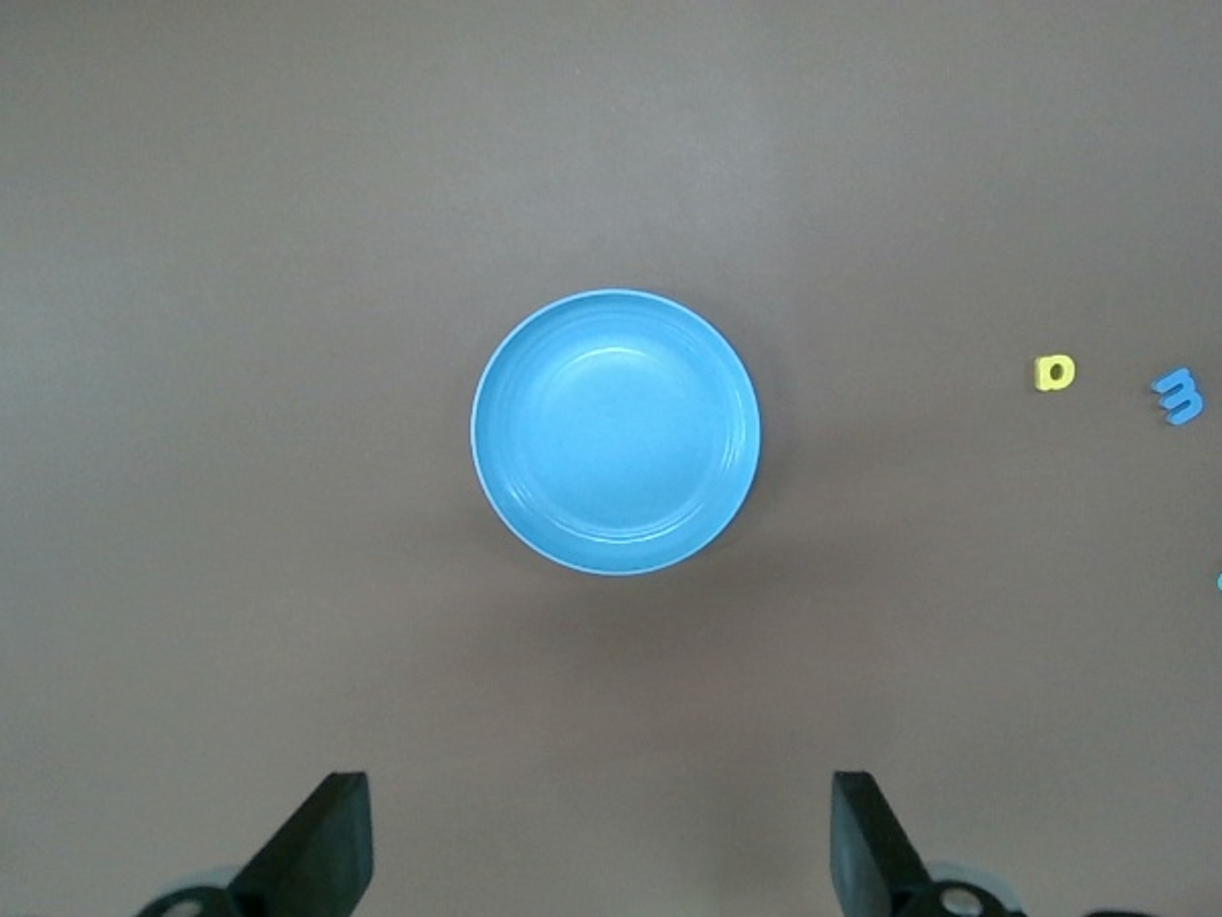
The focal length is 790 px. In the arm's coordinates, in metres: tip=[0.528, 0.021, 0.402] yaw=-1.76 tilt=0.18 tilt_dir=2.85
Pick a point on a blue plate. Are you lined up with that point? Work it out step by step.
Blue plate: pixel (617, 409)
Where the gripper would land: (647, 434)
Gap right in the image ≈ -0.021 m
Gap up in the image ≈ 0.018 m
Image right, in the arm's axes = (cos(yaw), sin(yaw)) = (cos(-1.76), sin(-1.76)) = (-0.188, -0.982)
Image up, in the arm's axes = (-sin(yaw), cos(yaw)) = (0.982, -0.188)
Move = gap right × image right + gap up × image up = -0.021 × (-0.188, -0.982) + 0.018 × (0.982, -0.188) = (0.022, 0.017) m
New position = tip + move = (0.528, 0.021) + (0.022, 0.017) = (0.550, 0.038) m
Length of the move = √(0.022² + 0.017²) = 0.028 m
Lined up (within 0.02 m)? 0.028 ≥ 0.02, so no
